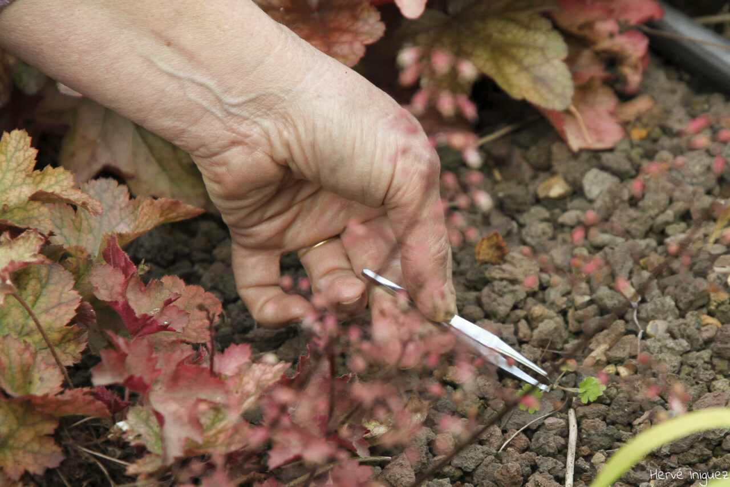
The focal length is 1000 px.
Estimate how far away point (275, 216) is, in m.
0.483
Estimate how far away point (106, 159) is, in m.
0.518
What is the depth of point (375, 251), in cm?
47.0
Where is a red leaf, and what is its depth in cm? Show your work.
Pixel: (114, 216)
Edges: (54, 226), (201, 210)
Apparent size = sqrt((201 - 54)**2 + (226 - 210)**2) = 148 px
Physical size ~ 6.3 cm
Depth = focal length * physical size / apparent size = 1000 * 6.3 / 148 = 42.6 cm
